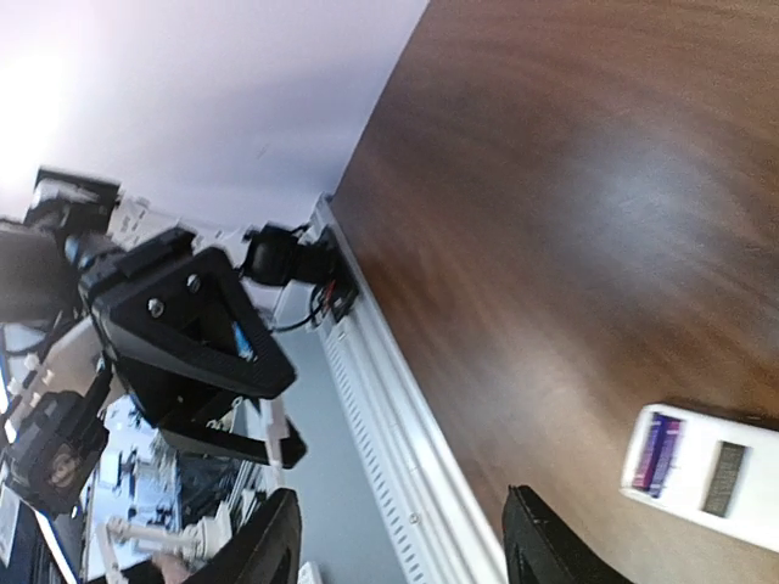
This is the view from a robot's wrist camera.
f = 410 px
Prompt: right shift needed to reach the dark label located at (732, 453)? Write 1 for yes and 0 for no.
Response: 1

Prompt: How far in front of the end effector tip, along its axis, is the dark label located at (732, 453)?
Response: 35 millimetres.

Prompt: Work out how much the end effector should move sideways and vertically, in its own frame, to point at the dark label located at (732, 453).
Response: Right by 159 millimetres; down by 41 millimetres.

